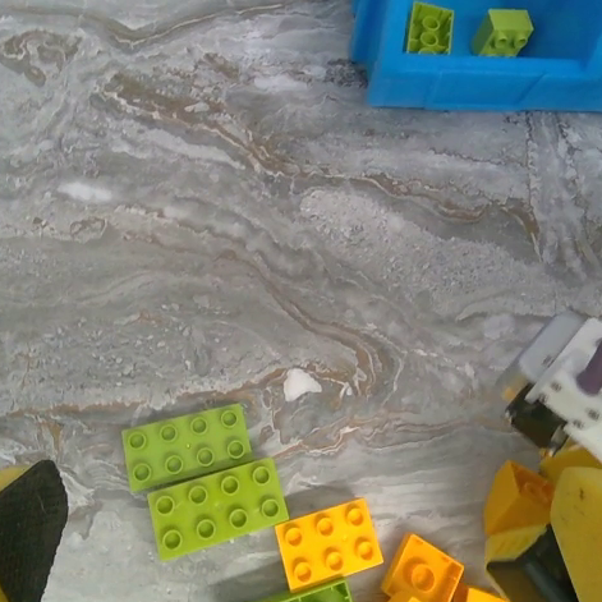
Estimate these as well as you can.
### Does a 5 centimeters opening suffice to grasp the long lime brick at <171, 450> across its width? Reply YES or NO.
YES

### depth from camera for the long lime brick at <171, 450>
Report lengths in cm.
Roughly 25.9 centimeters

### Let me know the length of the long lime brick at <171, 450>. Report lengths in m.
Roughly 0.063 meters

